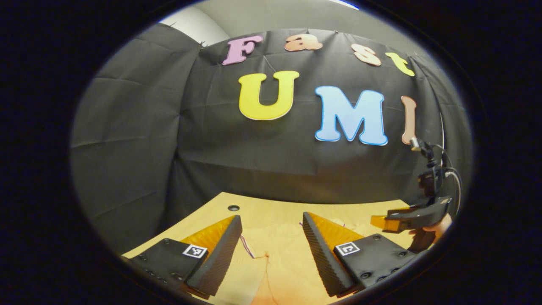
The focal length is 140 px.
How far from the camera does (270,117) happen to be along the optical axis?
0.708 metres

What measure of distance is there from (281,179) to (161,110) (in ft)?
3.258

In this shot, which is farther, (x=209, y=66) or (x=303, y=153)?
(x=209, y=66)

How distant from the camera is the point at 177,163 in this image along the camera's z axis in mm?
850

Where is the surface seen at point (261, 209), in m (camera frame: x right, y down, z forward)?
(-0.048, 0.290, 0.607)

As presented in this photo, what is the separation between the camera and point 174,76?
2.300 ft

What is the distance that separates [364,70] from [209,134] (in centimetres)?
111.9

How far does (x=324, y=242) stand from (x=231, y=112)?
82.0 centimetres

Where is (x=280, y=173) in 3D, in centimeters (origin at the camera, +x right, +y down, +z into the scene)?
(4.5, 10.0, 69.7)

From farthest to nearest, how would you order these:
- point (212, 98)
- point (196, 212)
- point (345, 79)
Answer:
point (212, 98) → point (345, 79) → point (196, 212)

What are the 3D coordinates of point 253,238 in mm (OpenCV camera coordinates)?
(-65, 326, 396)

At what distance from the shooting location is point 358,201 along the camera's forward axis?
0.626m

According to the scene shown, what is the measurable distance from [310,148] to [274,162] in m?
0.202

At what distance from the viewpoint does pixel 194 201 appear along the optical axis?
85.3 centimetres

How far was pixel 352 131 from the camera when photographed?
592 mm

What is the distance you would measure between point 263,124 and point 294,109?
0.620ft

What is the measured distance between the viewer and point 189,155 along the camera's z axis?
0.822 m

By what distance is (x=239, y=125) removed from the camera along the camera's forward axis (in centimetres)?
73.5

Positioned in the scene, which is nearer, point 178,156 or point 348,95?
point 348,95

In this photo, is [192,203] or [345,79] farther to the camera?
[192,203]

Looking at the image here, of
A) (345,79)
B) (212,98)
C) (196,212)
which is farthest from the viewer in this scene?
(212,98)

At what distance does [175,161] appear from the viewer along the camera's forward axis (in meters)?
0.857

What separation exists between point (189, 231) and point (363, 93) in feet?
3.639
